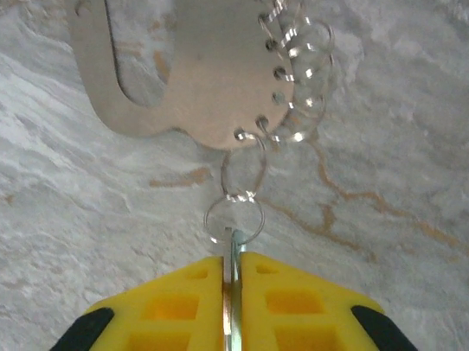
how far in front of the tool tip is the tan metal plate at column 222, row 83, along the approach
Use inches.
Answer:
2.0 in
How far above or below the gripper's pointing line does the tan metal plate sit in the in-hand camera (inches)?
Answer:
Up 1.6 in
